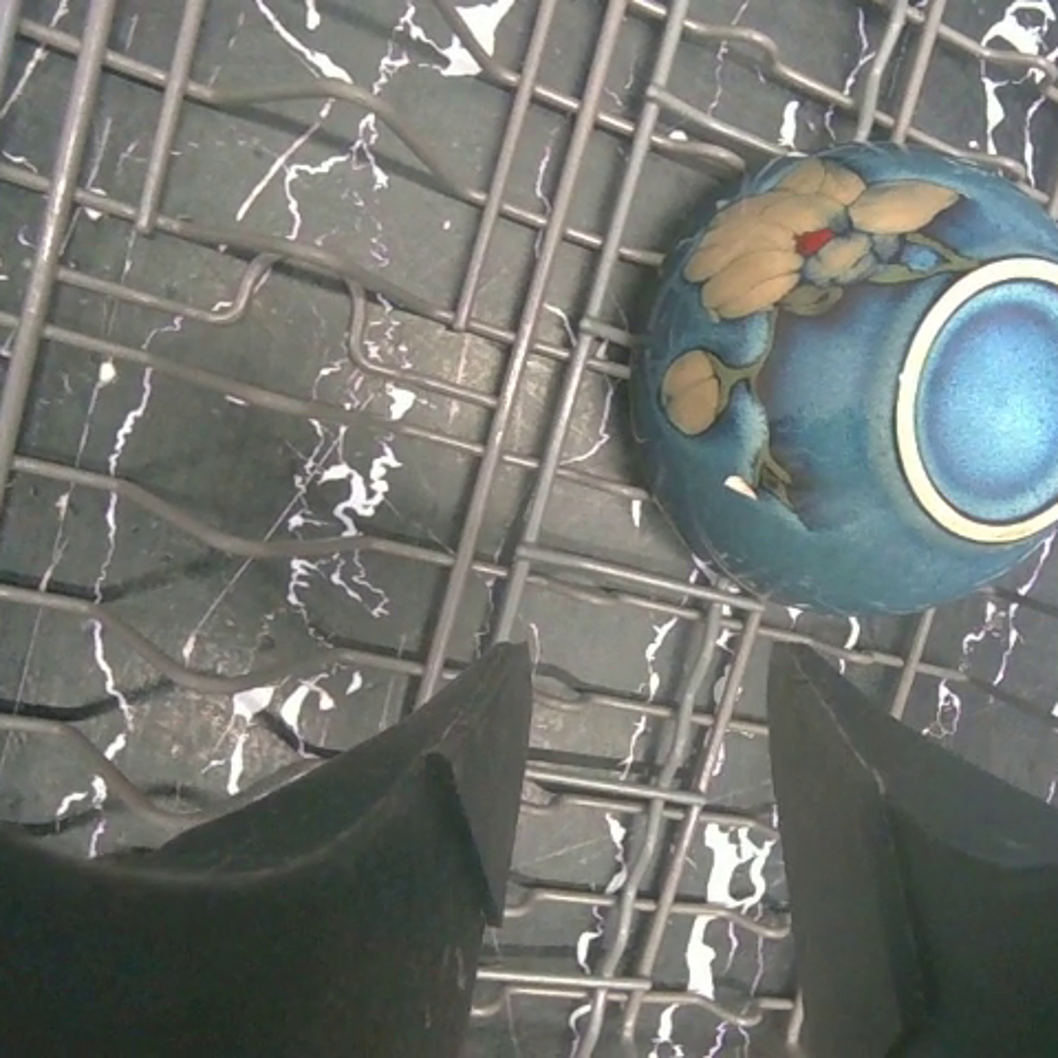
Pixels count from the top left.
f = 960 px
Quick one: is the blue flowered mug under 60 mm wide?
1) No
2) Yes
1) No

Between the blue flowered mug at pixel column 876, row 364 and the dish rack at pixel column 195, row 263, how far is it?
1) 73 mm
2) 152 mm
2) 152 mm

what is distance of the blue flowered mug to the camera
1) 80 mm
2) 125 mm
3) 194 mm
3) 194 mm

